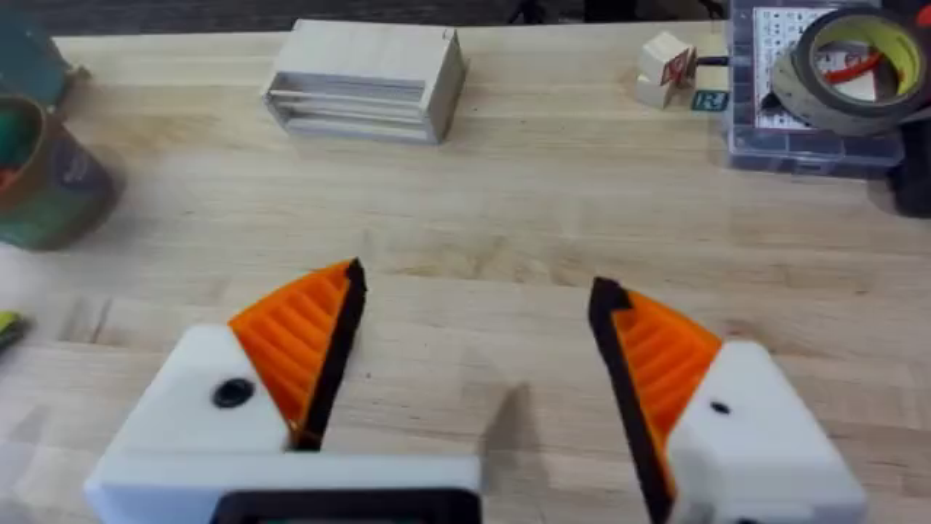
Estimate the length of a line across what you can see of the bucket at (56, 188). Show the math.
Actual size ≈ 13.1 cm
Opposite edges: (57, 120), (57, 246)
Apparent size = 246 − 120 = 126 px
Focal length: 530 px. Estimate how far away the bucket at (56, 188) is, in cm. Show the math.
Distance from the camera = focal length × actual size / apparent size = 530 × 13.1 / 126 = 55.1 cm
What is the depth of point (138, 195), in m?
0.58
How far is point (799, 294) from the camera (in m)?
0.42
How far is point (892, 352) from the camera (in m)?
0.40
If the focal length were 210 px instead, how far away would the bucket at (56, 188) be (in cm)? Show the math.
Distance from the camera = focal length × actual size / apparent size = 210 × 13.1 / 126 = 21.8 cm
